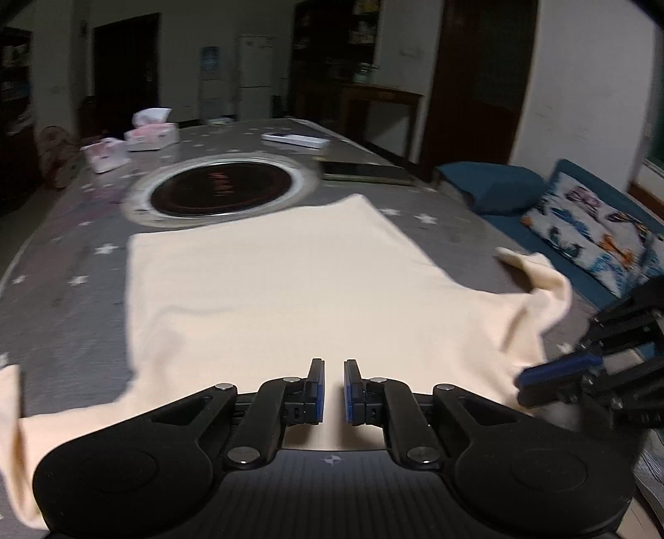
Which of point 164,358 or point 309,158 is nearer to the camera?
point 164,358

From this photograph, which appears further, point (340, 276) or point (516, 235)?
point (516, 235)

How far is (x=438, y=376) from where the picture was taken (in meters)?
0.20

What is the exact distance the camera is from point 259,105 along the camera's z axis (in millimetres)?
3842

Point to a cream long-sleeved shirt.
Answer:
(282, 290)

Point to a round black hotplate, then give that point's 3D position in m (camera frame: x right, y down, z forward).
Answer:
(224,189), at (-0.169, -0.158, 0.438)

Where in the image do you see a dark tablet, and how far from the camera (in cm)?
(365, 172), 50.1 cm

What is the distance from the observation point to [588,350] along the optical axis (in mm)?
139

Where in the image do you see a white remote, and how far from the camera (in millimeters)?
(297,140), 641 millimeters

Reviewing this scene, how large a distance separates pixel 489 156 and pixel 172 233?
2.18 m

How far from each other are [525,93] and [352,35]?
2.32 metres

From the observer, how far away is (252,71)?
135.50 inches

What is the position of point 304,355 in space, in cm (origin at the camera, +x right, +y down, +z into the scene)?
(-2.0, 4.3, 20.5)

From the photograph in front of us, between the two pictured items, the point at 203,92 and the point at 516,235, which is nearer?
the point at 516,235

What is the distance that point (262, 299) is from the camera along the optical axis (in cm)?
24.3

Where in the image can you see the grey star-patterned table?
(62, 257)

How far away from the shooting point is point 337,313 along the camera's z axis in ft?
0.79

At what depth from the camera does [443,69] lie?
6.035 ft

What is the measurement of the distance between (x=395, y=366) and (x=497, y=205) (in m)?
1.27

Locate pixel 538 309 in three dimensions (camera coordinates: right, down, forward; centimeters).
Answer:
(19.6, 1.8, 24.8)

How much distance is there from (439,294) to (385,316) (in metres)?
0.06

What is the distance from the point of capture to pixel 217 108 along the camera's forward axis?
3.85 m
